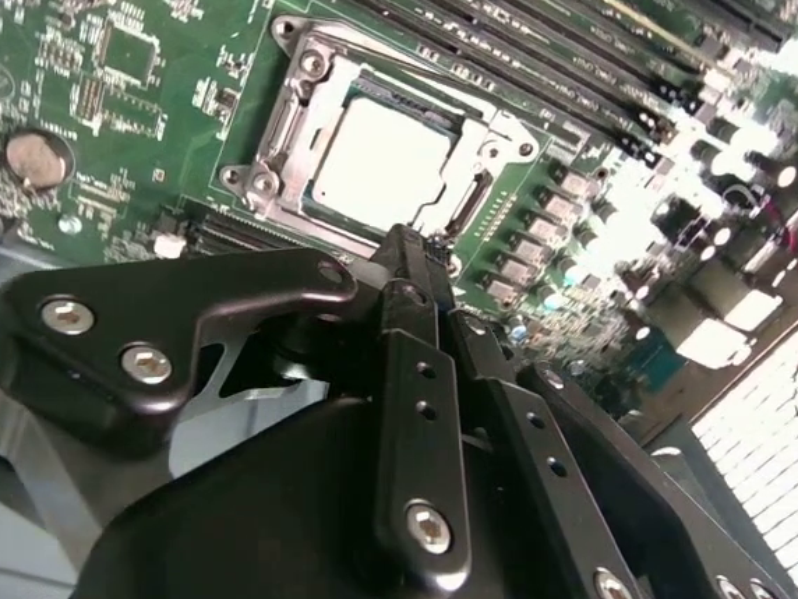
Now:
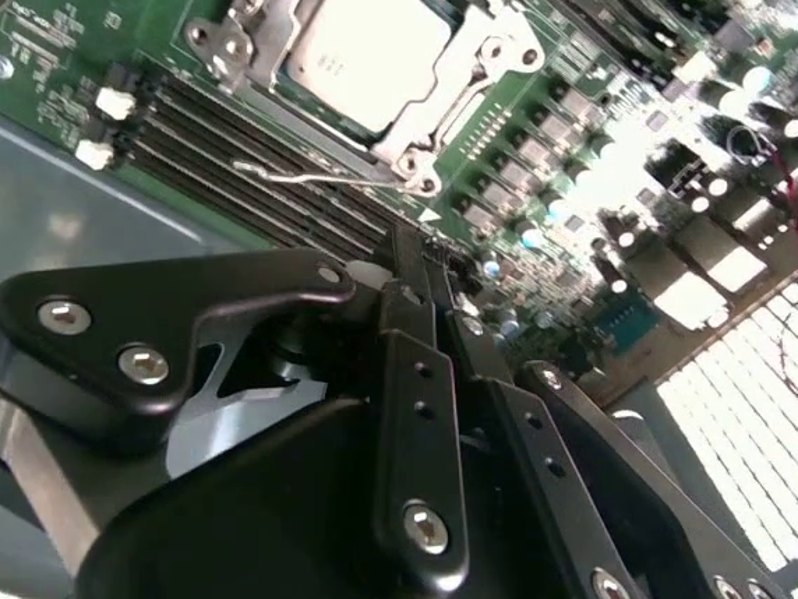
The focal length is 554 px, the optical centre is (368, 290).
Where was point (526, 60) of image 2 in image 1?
[523, 152]
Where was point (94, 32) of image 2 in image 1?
[144, 186]
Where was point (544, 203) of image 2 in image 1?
[560, 268]
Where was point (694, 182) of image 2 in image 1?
[698, 232]
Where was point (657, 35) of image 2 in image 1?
[640, 116]
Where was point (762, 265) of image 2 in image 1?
[777, 302]
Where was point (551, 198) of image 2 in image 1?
[566, 264]
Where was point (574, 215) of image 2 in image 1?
[589, 274]
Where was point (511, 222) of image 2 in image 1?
[531, 288]
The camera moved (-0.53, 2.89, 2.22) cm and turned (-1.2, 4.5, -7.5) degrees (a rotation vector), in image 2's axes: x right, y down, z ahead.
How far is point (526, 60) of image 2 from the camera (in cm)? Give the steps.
Match in image 1: (523, 152)
Lens distortion: small
Corrected for the turn = (523, 152) rotated by (1.2, -4.5, 7.5) degrees = (495, 161)
Shift in y = 161 − 60 = 101 px
Pixels from centre = 161 − 290 = -129 px
Depth = (focal length × move down − pixels from centre × move ahead) / shift = (554 × 2.89 − (-129) × 2.22) / 101 = (1601.06 − (-286.38)) / 101 = 1887.44 / 101 = 18.7 cm
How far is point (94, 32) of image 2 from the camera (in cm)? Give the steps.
Match in image 1: (144, 186)
Lens distortion: small
Corrected for the turn = (144, 186) rotated by (1.2, -4.5, 7.5) degrees = (108, 138)
Shift in y = 138 − 32 = 106 px
Pixels from centre = 138 − 290 = -152 px
Depth = (focal length × move down − pixels from centre × move ahead) / shift = (554 × 2.89 − (-152) × 2.22) / 106 = (1601.06 − (-337.44)) / 106 = 1938.5 / 106 = 18.3 cm
